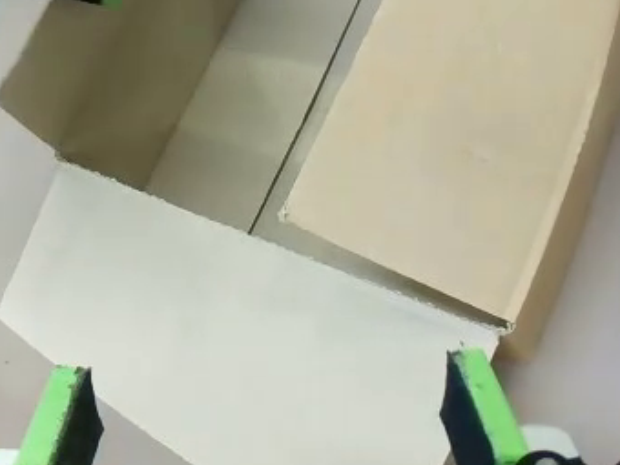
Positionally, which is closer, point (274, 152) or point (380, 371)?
point (380, 371)

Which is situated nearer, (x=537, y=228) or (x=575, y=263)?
(x=537, y=228)

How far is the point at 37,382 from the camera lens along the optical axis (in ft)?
1.78

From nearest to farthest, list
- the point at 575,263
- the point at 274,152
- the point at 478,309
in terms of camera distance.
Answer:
the point at 478,309 → the point at 575,263 → the point at 274,152

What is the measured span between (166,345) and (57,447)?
263 mm

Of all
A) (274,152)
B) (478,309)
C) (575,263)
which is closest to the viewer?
(478,309)

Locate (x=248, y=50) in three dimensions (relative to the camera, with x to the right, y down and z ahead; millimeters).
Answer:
(-51, -156, 549)

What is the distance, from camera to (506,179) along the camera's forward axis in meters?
0.30

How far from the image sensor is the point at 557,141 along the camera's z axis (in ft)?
1.00

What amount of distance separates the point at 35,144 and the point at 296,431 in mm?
465

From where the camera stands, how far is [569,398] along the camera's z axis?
0.37 m

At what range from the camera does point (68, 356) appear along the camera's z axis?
41.4 centimetres

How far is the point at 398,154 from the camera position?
0.32m

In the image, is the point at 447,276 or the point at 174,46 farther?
the point at 174,46

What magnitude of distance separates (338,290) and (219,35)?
31.9cm

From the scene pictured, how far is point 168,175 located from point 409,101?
0.922ft

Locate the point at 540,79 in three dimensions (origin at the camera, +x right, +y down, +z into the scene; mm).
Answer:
(117, -74, 311)

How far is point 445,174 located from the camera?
1.020 ft

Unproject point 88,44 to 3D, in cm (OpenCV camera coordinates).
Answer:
(-16.1, -13.7, 45.1)

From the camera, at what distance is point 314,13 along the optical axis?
1.737ft

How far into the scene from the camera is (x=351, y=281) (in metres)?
0.34

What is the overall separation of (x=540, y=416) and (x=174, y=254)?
24.2 centimetres

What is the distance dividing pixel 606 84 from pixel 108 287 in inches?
12.69
